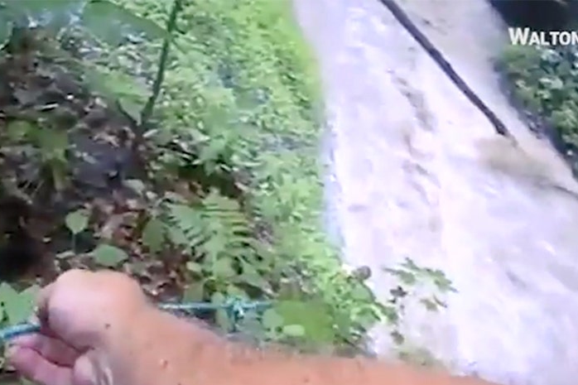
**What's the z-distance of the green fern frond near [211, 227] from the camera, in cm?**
around 369 centimeters

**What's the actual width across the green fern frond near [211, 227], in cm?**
around 14 centimeters

